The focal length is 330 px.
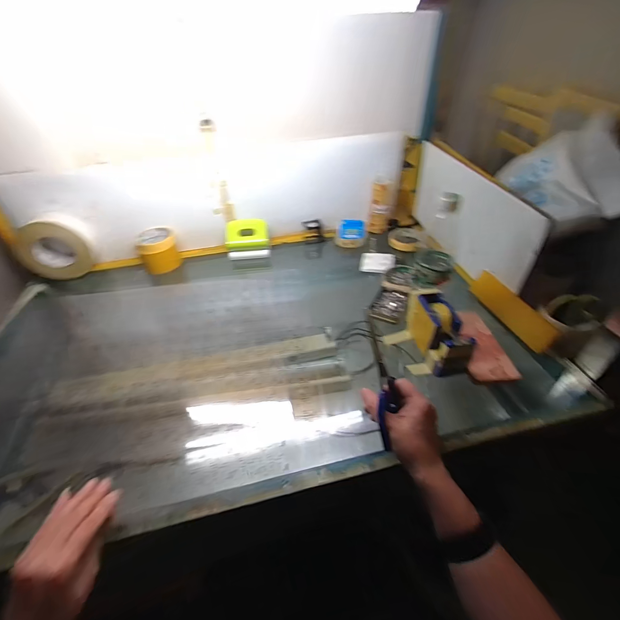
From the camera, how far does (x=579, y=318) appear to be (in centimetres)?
57.2

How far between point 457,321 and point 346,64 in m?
0.669

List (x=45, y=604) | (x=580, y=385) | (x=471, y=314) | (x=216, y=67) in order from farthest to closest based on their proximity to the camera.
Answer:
(x=216, y=67)
(x=471, y=314)
(x=580, y=385)
(x=45, y=604)

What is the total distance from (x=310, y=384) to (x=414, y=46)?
0.761 metres

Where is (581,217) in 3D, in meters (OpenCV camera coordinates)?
(0.444, -0.152, 0.537)

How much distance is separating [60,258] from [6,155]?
0.708 feet

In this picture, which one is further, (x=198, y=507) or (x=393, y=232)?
(x=393, y=232)

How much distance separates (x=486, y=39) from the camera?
0.792 metres

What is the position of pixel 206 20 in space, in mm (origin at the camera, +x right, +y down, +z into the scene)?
(-228, -635, 719)

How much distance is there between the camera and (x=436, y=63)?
0.727m

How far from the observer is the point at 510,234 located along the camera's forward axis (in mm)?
575

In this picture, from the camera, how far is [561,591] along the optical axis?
72.7 cm

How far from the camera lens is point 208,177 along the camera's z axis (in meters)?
0.848

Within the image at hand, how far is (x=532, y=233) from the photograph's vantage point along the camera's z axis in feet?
1.728

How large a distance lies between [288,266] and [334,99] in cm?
44.2

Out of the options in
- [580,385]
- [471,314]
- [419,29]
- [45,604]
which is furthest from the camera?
[419,29]

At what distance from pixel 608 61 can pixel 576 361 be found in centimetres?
54.6

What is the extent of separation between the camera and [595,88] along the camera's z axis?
0.626 meters

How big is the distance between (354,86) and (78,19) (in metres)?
0.579

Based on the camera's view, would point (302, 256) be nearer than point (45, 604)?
No

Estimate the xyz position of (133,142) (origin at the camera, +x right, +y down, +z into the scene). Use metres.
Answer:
(-0.412, -0.391, 0.767)

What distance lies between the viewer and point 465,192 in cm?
69.3
